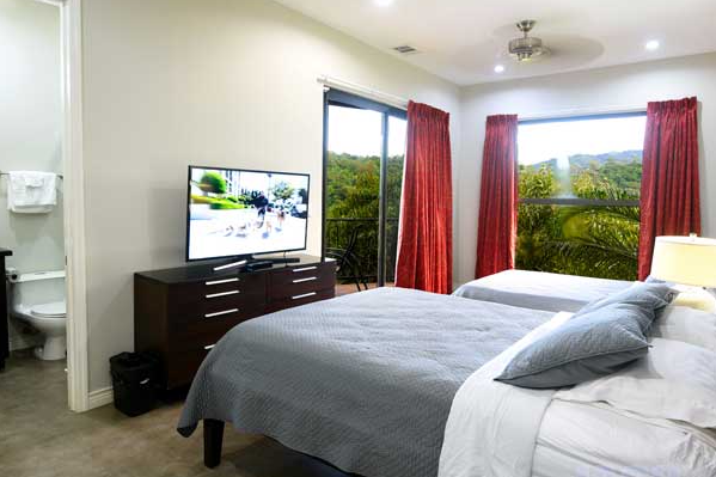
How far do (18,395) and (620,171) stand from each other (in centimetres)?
584

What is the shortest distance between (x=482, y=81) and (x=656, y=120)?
196 centimetres

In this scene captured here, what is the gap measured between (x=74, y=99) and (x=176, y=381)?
169 cm

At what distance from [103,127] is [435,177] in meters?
3.66

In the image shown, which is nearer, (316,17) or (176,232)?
(176,232)

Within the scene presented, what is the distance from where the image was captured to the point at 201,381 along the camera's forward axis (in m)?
2.21

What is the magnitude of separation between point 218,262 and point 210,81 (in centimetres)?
125

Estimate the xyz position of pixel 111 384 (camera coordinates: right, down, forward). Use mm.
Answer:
(-1489, 881, 2958)

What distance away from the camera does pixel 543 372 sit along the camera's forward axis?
159cm

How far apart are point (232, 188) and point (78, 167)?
91cm

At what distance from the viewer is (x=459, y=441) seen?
1.54m

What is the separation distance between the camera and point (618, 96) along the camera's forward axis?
5246 millimetres

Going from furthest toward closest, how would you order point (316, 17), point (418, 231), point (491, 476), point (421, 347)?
point (418, 231) > point (316, 17) > point (421, 347) > point (491, 476)

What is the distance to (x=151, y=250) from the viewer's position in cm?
313

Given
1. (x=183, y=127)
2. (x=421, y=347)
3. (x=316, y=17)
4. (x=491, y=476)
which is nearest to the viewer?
(x=491, y=476)

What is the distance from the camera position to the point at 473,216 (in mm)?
6273

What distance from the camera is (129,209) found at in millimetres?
2993

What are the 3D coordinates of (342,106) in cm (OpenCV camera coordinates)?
(-15, -126, 472)

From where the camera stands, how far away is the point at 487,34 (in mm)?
4301

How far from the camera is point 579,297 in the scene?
3582mm

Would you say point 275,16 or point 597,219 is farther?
point 597,219

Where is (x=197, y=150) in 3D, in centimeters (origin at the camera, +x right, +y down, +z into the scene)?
(-109, -60, 333)

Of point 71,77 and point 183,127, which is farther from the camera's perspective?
point 183,127
